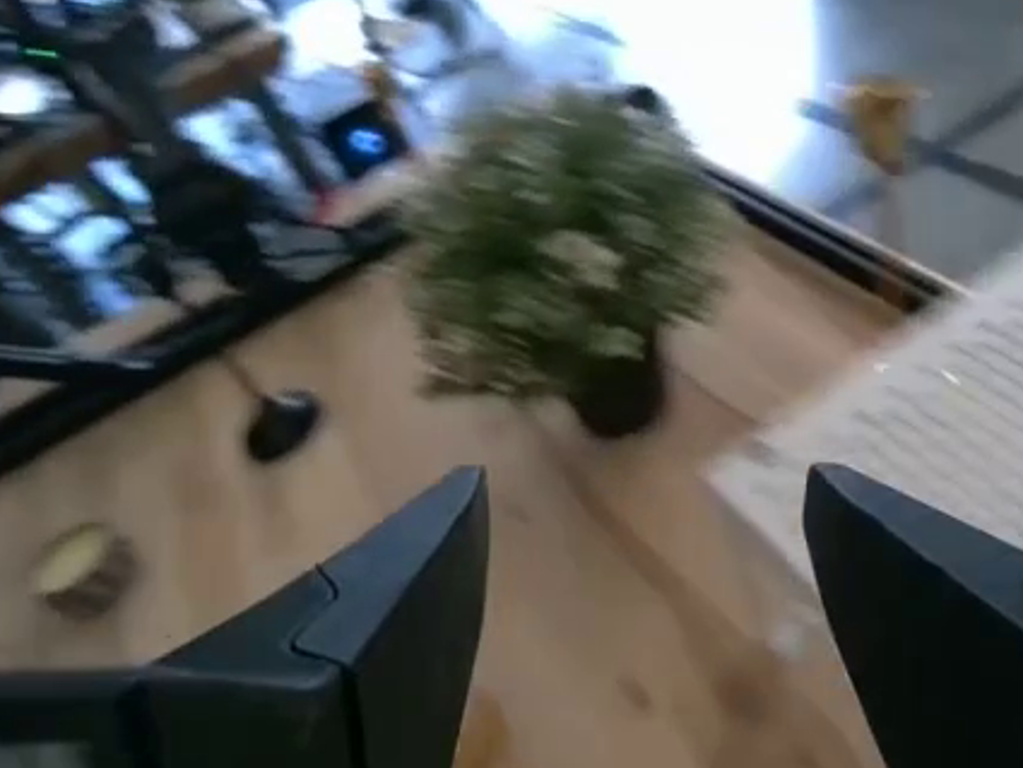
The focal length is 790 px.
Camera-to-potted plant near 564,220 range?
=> 14.5 inches
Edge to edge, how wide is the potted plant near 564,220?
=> 6.7 inches
